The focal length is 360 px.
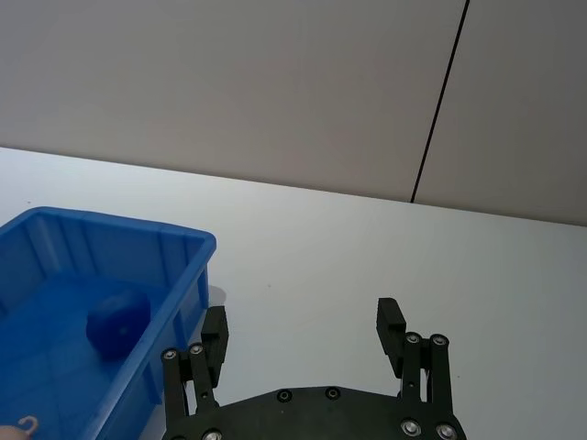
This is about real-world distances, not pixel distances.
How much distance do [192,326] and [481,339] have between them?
0.264m

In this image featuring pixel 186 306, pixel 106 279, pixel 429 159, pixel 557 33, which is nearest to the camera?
pixel 186 306

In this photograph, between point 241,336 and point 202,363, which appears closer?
point 202,363

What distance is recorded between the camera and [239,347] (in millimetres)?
310

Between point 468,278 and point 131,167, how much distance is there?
0.503m

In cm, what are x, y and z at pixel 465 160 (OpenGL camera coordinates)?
(24.3, 8.3, -50.3)

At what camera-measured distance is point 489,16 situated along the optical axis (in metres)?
0.407

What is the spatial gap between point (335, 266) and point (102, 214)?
0.797 ft

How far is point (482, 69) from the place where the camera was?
437 mm

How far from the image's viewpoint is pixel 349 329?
13.23 inches

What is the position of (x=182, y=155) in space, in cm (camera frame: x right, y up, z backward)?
(-17.2, 10.2, -56.6)

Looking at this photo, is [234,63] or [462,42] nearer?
[462,42]

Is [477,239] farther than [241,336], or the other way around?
[477,239]

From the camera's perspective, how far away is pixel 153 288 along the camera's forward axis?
0.352 meters

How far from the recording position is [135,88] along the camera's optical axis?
0.518 meters

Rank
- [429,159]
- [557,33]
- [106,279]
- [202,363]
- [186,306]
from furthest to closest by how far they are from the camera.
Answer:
1. [429,159]
2. [557,33]
3. [106,279]
4. [186,306]
5. [202,363]

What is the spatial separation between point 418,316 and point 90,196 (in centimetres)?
44.1

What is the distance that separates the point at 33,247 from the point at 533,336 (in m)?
0.476

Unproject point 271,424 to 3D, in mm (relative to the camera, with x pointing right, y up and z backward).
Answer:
(-6, -59, -104)

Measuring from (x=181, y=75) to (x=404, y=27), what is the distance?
0.975 feet

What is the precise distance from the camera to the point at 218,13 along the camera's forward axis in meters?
0.450

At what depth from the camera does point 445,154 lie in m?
0.503

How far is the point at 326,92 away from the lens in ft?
1.584
